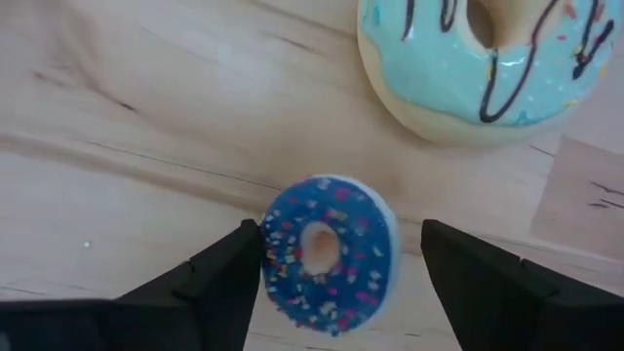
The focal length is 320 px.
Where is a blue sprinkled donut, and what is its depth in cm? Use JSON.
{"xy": [330, 300], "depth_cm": 9.3}
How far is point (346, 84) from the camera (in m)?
0.11
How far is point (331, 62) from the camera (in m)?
0.11
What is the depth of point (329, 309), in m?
0.09
